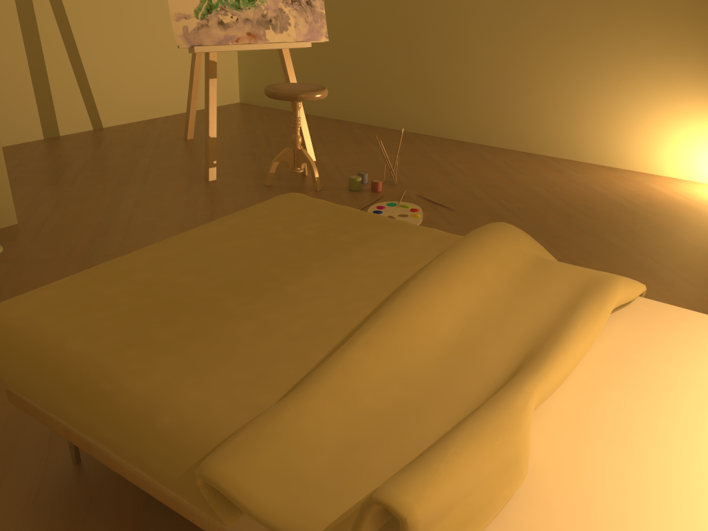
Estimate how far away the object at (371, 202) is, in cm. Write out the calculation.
Endpoints: (360, 210), (384, 195)
Physical span ≈ 15.1 cm
Span in pixels = √((384 - 360)² + (210 - 195)²) = 28 px
Focal length ≈ 610 px
Distance = focal length × physical span / span in pixels = 610 × 15.1 / 28 = 329.0 cm
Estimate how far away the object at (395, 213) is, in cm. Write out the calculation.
Endpoints: (371, 205), (422, 218)
Physical span ≈ 27.6 cm
Span in pixels = √((422 - 371)² + (218 - 205)²) = 53 px
Distance = focal length × physical span / span in pixels = 610 × 27.6 / 53 = 317.7 cm
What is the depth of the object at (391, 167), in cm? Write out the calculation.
Endpoints: (396, 157), (394, 183)
Physical span ≈ 15.7 cm
Span in pixels = √((396 - 394)² + (183 - 157)²) = 26 px
Distance = focal length × physical span / span in pixels = 610 × 15.7 / 26 = 368.3 cm
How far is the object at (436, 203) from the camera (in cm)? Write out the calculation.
Endpoints: (416, 194), (455, 210)
Physical span ≈ 23.3 cm
Span in pixels = √((455 - 416)² + (210 - 194)²) = 42 px
Distance = focal length × physical span / span in pixels = 610 × 23.3 / 42 = 338.4 cm
